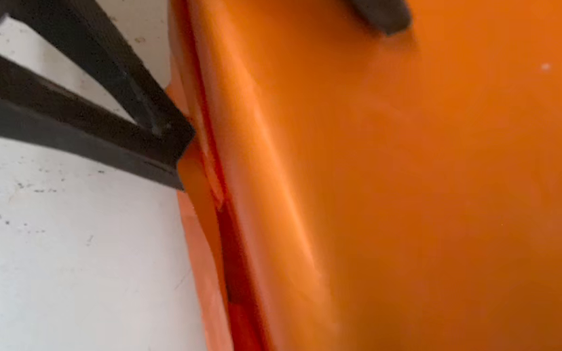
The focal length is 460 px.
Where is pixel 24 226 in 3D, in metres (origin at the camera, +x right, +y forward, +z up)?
(-0.084, 0.138, -0.015)

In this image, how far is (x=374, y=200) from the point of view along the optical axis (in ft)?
0.291

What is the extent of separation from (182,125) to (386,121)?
0.054 meters

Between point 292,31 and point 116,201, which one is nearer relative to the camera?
point 292,31

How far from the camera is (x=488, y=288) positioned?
0.089 meters

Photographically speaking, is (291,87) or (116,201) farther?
(116,201)

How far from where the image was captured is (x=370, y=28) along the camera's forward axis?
0.100 meters

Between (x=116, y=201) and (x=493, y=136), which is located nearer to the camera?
(x=493, y=136)

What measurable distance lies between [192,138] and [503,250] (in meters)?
0.074

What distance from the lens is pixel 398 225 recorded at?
8.9cm

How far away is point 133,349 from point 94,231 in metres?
0.037

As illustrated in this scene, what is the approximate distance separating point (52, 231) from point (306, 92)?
0.098 meters

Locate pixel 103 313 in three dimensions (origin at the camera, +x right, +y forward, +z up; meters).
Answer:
(-0.056, 0.136, -0.041)

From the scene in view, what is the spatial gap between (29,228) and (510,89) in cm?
13.7

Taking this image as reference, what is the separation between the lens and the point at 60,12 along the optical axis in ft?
0.371

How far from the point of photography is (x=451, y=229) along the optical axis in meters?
0.092

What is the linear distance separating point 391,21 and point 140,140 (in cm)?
6.2

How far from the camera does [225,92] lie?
3.57 inches

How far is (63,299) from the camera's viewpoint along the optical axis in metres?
0.134

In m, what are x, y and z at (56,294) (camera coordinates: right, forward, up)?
(-0.070, 0.134, -0.035)

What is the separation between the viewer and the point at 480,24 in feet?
0.346
